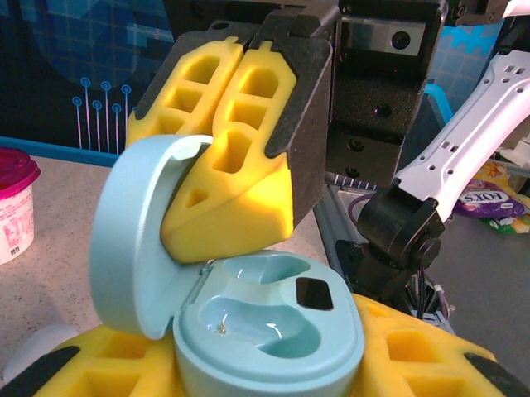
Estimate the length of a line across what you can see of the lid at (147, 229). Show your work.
Real span ≈ 3.6 cm
Edge pixels: (140, 334), (155, 136)
Apparent span = √((155 − 140)² + (334 − 136)²) = 199 px
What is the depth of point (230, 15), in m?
0.12
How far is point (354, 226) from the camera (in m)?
0.57
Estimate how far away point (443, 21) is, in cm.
10.0
